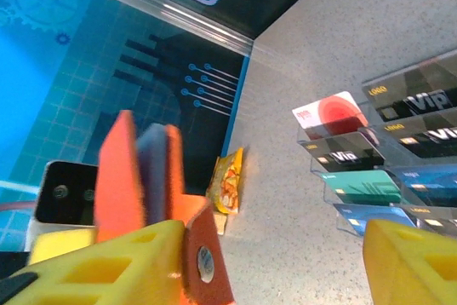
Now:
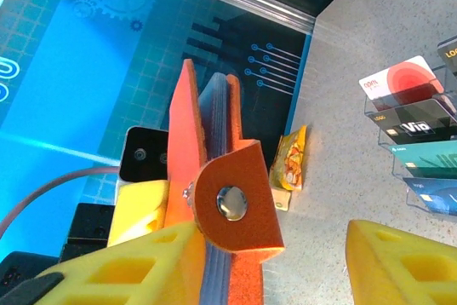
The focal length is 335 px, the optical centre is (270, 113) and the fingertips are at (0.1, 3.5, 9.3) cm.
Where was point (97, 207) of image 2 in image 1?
[2, 254]
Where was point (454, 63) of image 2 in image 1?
[375, 100]
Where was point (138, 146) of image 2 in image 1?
[59, 182]
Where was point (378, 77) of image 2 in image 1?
[310, 108]
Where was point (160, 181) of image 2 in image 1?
[86, 230]
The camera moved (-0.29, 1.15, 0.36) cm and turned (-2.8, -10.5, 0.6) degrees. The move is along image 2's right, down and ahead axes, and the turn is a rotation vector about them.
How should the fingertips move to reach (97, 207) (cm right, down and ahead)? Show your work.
Same point in image 1: (2, 254)
Lens distortion: small
Without the rotation = (2, 254) rotated by (2.8, 10.5, -0.6) degrees = (95, 223)
Parallax in y = 223 - 207 = 16 px
Pixels from centre = 223 - 113 = 110 px
Depth = (focal length * move down - pixels from centre * move ahead) / parallax = (335 * 1.15 - 110 * 0.36) / 16 = (385.25 - 39.6) / 16 = 345.65 / 16 = 21.6 cm
Right of the camera ≈ -11.3 cm
Down from the camera ≈ 6.1 cm
Offset = (right, down, depth) - fingertips = (-11.3, 6.1, 21.6) - (0.1, 3.5, 9.3) = (-11.4, 2.6, 12.3) cm
Between the fingers? no
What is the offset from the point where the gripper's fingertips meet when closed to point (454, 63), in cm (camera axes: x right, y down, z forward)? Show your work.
Same point in image 1: (375, 100)
Lens distortion: small
Without the rotation = (375, 100) rotated by (2.8, 10.5, -0.6) degrees = (448, 80)
Parallax in y = 80 - 63 = 17 px
Pixels from centre = 80 - 113 = -33 px
Depth = (focal length * move down - pixels from centre * move ahead) / parallax = (335 * 1.15 - (-33) * 0.36) / 17 = (385.25 - (-11.88)) / 17 = 397.13 / 17 = 23.4 cm
Right of the camera = (x - centre x) * depth / focal length = (454 - 270) * 23.4 / 335 = 12.9 cm
Down from the camera = (y - centre y) * depth / focal length = (63 - 113) * 23.4 / 335 = -3.5 cm
Offset = (right, down, depth) - fingertips = (12.9, -3.5, 23.4) - (0.1, 3.5, 9.3) = (12.8, -7.0, 14.1) cm
Between the fingers? no
